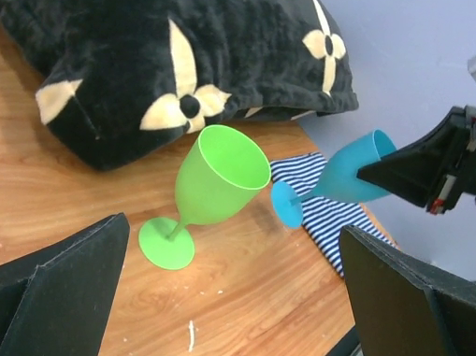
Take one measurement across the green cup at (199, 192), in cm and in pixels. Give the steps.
Real size ≈ 18.4 cm
Opposite edges: (142, 250), (252, 140)
Size in the image = √((252 - 142)² + (250 - 140)²) = 156 px
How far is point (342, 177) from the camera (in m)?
0.447
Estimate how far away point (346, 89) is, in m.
0.743
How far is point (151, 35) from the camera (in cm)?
40.3
